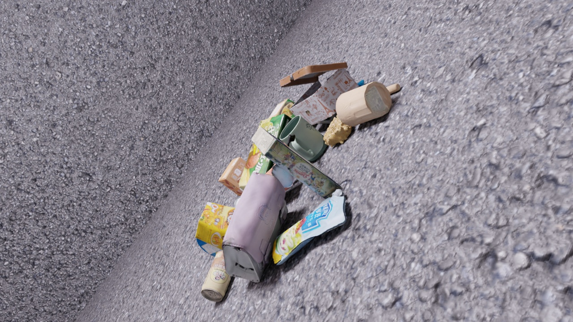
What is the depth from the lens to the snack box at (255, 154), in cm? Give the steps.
Opposite edges: (269, 117), (242, 189)
True size across the line of sight ≈ 23.0 cm
Apparent size = √((269 - 242)² + (189 - 117)²) = 77 px
Focal length ≈ 410 px
Distance from the camera = focal length × true size / apparent size = 410 × 23.0 / 77 = 122.5 cm
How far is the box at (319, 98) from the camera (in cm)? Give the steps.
Opposite edges: (291, 109), (353, 78)
True size across the line of sight ≈ 19.1 cm
Apparent size = √((353 - 291)² + (109 - 78)²) = 69 px
Distance from the camera = focal length × true size / apparent size = 410 × 19.1 / 69 = 113.5 cm
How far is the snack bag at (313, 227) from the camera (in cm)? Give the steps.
Opposite edges: (273, 260), (345, 202)
True size across the line of sight ≈ 18.5 cm
Apparent size = √((345 - 273)² + (260 - 202)²) = 92 px
Distance from the camera = focal length × true size / apparent size = 410 × 18.5 / 92 = 82.4 cm
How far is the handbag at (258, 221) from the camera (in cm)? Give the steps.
Opposite edges: (273, 176), (236, 276)
True size across the line of sight ≈ 23.7 cm
Apparent size = √((273 - 236)² + (276 - 176)²) = 107 px
Distance from the camera = focal length × true size / apparent size = 410 × 23.7 / 107 = 90.8 cm
